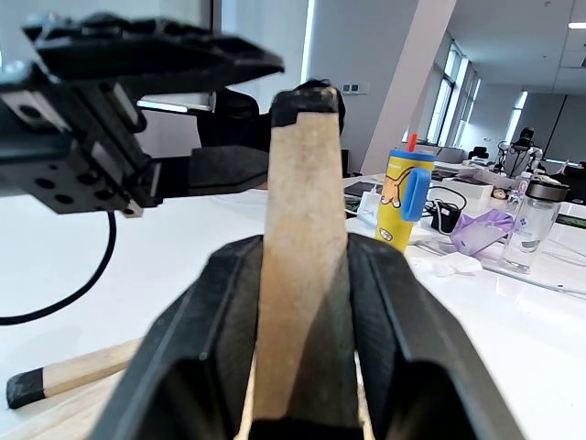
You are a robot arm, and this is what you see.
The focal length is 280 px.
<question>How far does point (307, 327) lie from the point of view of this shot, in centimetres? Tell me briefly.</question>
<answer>From the lens, point (307, 327) is about 8 cm away.</answer>
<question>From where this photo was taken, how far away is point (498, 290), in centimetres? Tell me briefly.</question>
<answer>Point (498, 290) appears at a camera distance of 49 cm.</answer>
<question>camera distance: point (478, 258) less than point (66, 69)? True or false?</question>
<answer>False</answer>
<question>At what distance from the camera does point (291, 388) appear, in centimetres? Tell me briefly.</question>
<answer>The image puts point (291, 388) at a depth of 7 cm.</answer>
